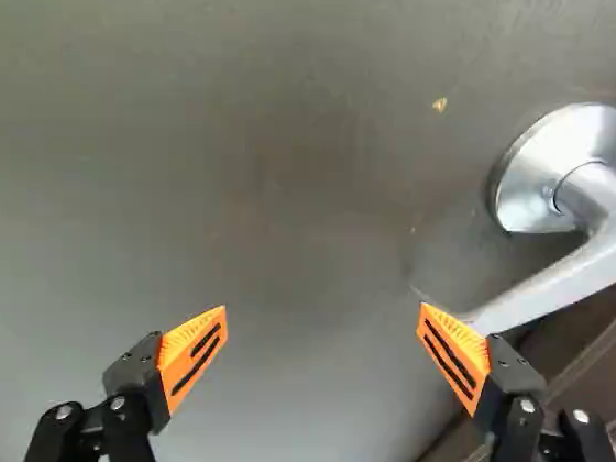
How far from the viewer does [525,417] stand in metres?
0.09

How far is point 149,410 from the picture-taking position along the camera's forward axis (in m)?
0.11

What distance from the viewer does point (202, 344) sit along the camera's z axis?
15.3 centimetres

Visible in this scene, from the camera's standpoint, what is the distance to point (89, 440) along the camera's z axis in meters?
0.10

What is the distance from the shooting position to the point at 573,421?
0.09m

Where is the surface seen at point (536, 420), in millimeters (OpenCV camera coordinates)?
(86, 71, 88)

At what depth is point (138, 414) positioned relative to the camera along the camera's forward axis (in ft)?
0.32

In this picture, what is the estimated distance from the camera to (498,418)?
0.10m

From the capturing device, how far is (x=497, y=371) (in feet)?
0.36

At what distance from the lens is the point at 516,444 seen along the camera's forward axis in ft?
0.26
